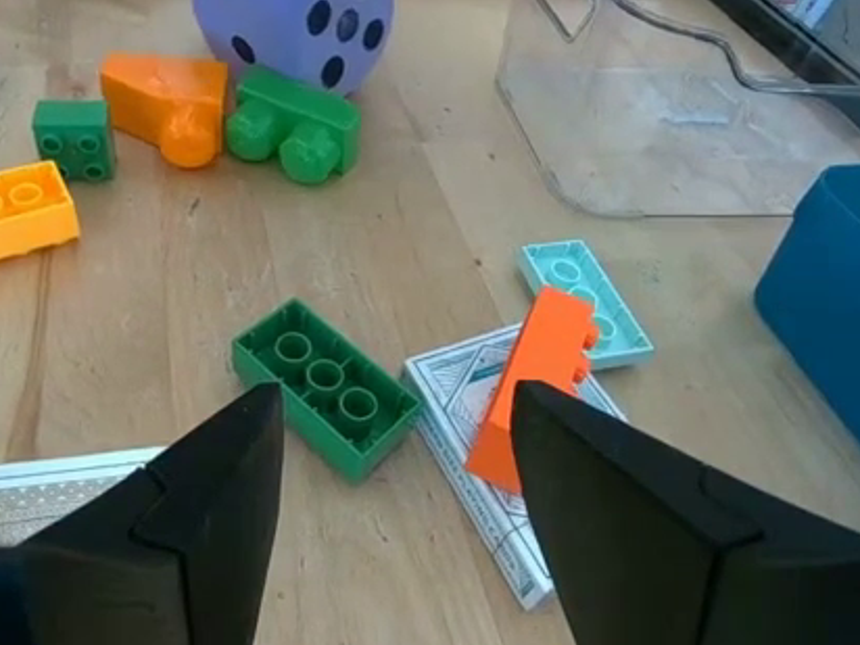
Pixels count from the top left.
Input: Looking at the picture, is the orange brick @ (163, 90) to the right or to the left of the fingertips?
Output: left
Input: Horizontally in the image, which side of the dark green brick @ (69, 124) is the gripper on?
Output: right
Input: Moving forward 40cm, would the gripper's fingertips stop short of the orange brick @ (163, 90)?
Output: nope
